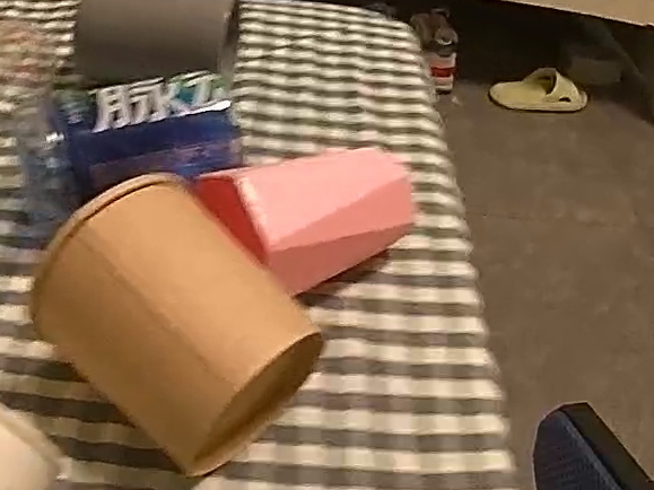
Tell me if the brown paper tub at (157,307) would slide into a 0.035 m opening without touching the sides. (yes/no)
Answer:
No.
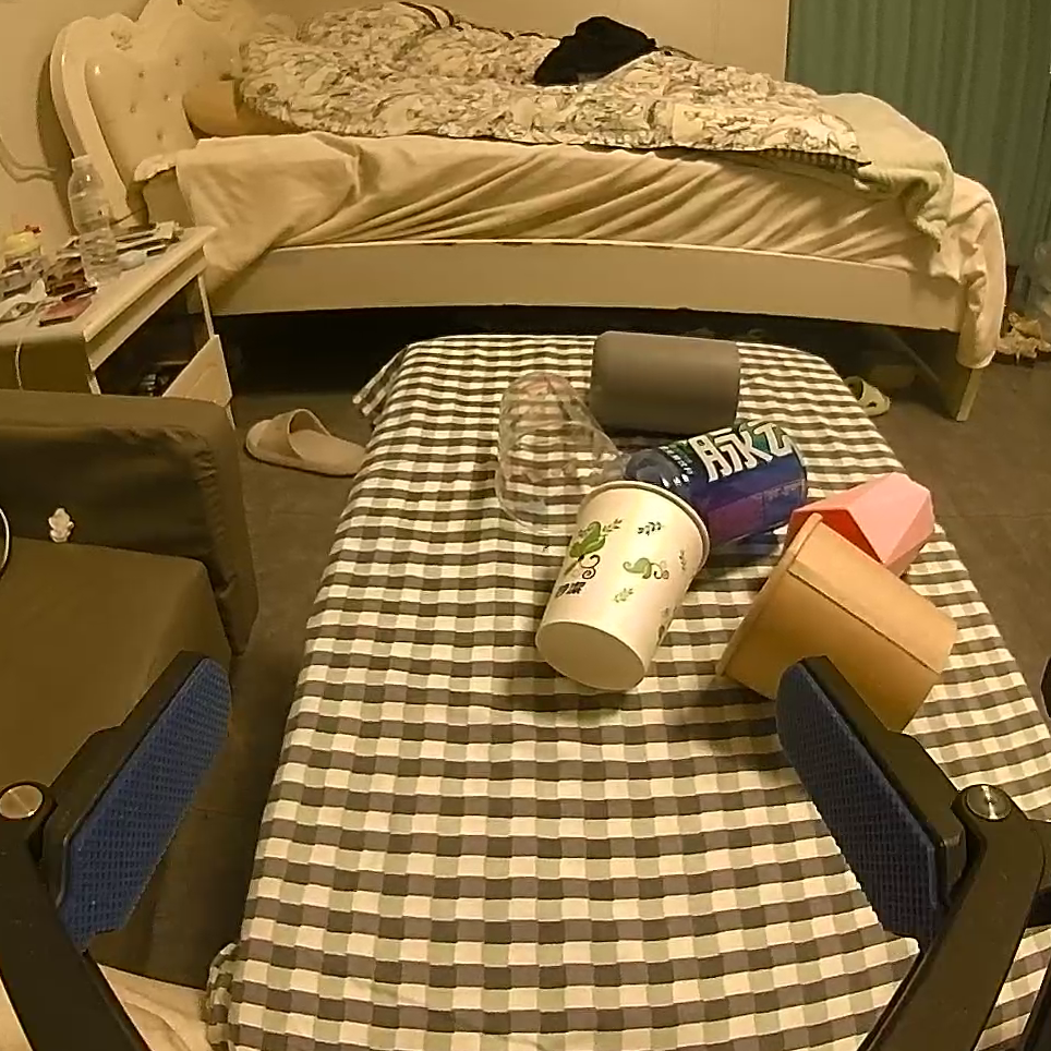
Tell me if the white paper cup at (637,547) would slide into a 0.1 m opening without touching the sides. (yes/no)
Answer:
Yes.
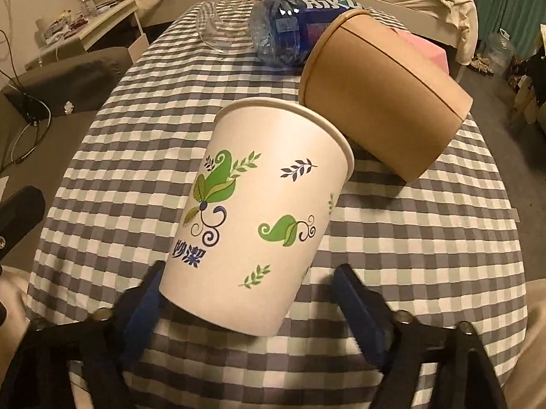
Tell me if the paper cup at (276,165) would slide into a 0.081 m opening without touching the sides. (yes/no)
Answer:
Yes.
